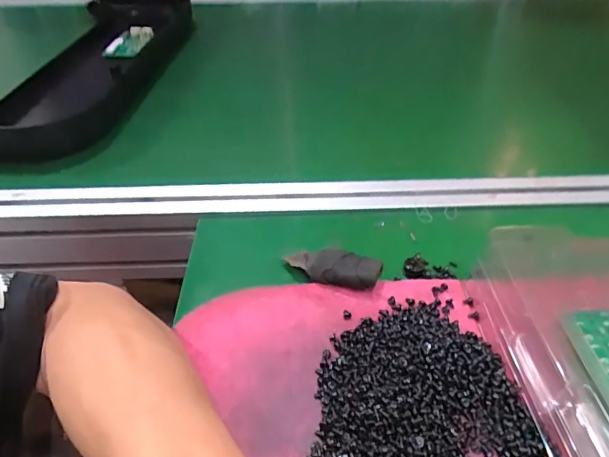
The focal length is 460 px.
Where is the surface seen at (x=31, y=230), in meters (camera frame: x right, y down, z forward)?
(-0.244, 0.001, 0.408)

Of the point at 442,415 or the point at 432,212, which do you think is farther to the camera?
the point at 432,212

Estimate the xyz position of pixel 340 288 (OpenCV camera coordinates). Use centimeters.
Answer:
(2.5, 4.1, 31.1)

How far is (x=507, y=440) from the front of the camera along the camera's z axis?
0.758ft

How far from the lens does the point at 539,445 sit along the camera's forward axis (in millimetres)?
225

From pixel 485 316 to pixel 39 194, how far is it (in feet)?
1.278

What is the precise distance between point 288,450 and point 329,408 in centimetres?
3.0

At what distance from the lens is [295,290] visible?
0.313 metres

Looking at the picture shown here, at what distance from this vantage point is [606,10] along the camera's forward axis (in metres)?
0.874

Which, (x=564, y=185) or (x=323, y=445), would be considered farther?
(x=564, y=185)

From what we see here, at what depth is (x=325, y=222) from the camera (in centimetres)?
38.6

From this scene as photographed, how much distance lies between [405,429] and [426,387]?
0.026 metres

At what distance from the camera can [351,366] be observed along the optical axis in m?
0.260

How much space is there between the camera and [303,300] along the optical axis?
12.06 inches

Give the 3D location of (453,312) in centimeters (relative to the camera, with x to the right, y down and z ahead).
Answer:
(9.6, 5.4, 29.4)

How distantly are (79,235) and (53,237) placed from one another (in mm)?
23

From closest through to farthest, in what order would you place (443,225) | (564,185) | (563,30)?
(443,225)
(564,185)
(563,30)

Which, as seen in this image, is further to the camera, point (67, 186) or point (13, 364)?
point (67, 186)

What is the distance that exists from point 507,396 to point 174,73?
0.492 m

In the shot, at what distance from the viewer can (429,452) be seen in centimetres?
22.2

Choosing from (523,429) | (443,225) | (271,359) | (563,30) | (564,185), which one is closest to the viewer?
(523,429)

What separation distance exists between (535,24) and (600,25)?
0.120 metres

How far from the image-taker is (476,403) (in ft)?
0.806
